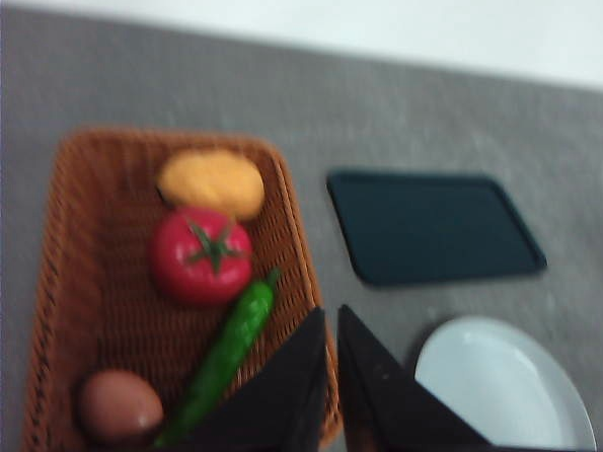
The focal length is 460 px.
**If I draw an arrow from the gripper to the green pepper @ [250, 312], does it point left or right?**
left

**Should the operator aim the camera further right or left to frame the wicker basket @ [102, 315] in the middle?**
left

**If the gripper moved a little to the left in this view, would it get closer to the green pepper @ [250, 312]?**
yes

